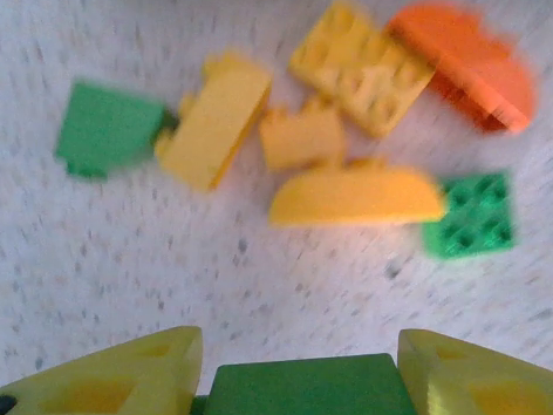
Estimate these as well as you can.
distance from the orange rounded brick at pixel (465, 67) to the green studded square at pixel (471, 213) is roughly 2.2 inches
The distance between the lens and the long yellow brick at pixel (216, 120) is 6.1 inches.
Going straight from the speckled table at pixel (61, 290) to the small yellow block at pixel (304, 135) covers 4.6 inches.
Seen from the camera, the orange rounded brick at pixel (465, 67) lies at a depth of 6.2 inches.
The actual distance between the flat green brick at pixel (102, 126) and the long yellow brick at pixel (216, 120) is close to 1.5 inches.
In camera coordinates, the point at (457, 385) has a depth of 2.6 inches.
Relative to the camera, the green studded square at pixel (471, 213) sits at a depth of 6.8 inches.
